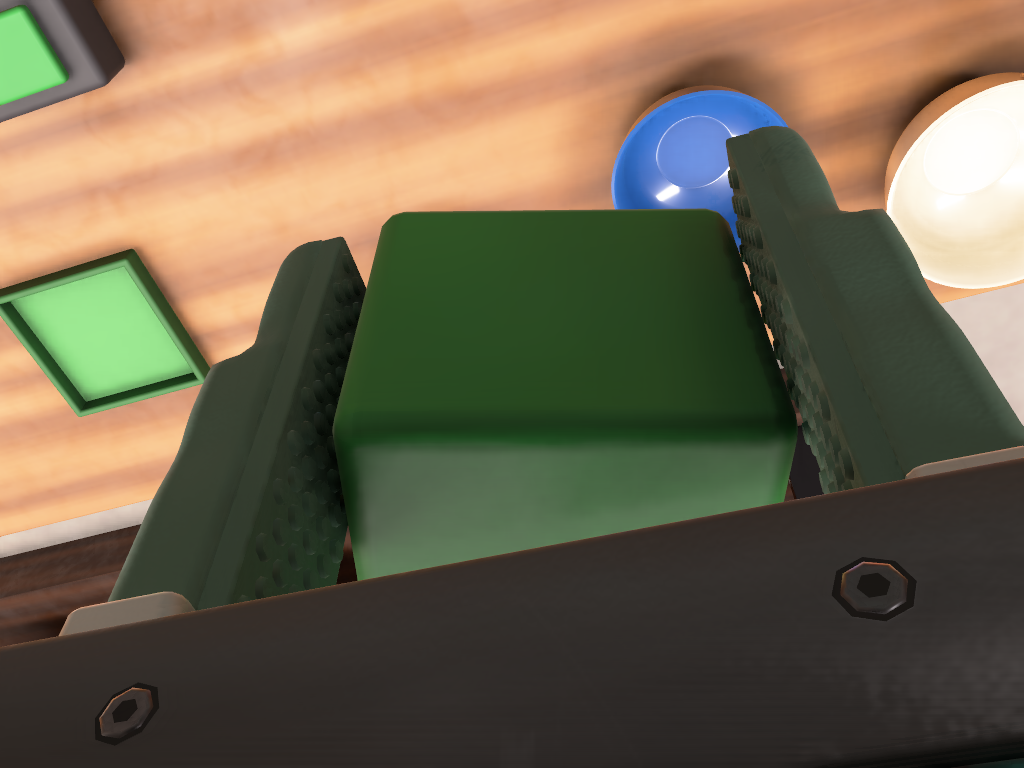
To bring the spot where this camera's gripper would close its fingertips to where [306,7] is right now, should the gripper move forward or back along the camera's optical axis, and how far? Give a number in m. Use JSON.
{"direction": "forward", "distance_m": 0.357}

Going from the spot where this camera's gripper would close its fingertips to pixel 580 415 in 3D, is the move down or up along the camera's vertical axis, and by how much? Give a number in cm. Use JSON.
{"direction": "down", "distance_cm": 2.6}

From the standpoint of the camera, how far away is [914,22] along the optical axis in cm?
50.9

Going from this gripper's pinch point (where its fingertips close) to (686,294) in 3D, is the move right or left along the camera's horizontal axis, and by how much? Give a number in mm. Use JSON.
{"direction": "right", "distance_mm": 18}

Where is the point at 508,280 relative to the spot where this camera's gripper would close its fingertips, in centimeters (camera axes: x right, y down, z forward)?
(-0.5, 0.8, -1.8)

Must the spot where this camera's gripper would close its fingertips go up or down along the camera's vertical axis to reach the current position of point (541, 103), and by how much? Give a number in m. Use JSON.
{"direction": "up", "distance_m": 0.134}

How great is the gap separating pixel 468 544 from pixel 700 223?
0.200 feet

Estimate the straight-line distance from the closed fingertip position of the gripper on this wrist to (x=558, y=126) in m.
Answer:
0.414

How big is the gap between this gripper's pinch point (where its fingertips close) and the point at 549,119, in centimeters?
41.3

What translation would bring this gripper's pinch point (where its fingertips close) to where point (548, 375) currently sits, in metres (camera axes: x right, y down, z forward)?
(-0.001, 0.021, -0.035)

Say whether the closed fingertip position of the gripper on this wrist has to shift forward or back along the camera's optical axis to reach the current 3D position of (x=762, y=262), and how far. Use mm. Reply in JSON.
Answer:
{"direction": "back", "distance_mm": 33}

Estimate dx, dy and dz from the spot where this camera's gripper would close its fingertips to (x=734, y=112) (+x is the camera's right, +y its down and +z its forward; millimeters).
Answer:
(117, -126, 377)

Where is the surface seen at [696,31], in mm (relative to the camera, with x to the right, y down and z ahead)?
(98, -188, 513)

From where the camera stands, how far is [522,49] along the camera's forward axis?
0.520 meters

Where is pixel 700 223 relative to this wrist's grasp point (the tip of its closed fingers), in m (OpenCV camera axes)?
(0.023, -0.002, -0.006)

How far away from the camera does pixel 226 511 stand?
0.337ft

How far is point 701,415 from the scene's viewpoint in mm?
110

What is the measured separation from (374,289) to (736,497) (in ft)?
0.183

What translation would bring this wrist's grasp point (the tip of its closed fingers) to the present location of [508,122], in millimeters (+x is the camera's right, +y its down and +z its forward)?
(-7, -126, 394)

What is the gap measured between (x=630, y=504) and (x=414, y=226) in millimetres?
57
